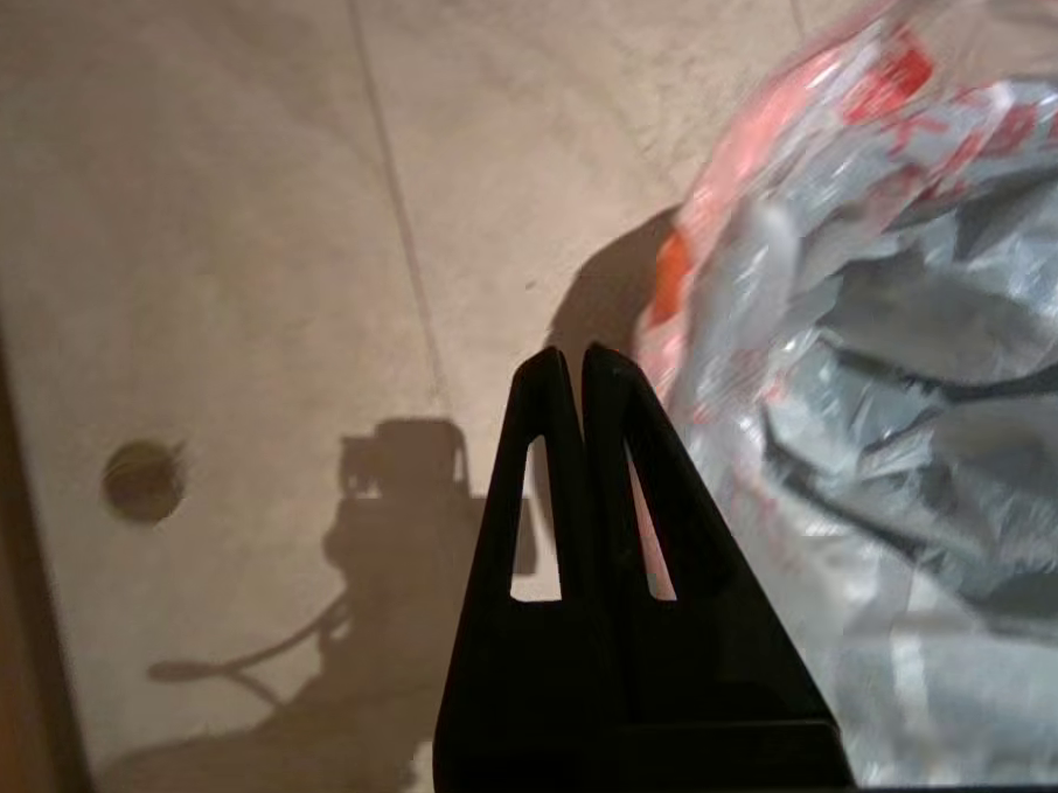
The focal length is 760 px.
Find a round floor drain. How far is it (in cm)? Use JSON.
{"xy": [140, 475], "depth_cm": 56.6}
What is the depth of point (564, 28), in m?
0.552
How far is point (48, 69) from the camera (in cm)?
57.1
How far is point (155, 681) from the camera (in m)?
0.556
